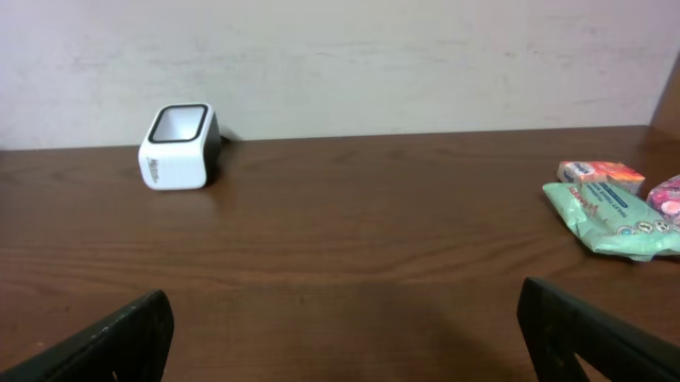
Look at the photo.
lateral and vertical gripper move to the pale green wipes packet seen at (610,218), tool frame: 262 mm right and 90 mm down
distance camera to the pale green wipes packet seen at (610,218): 329 mm
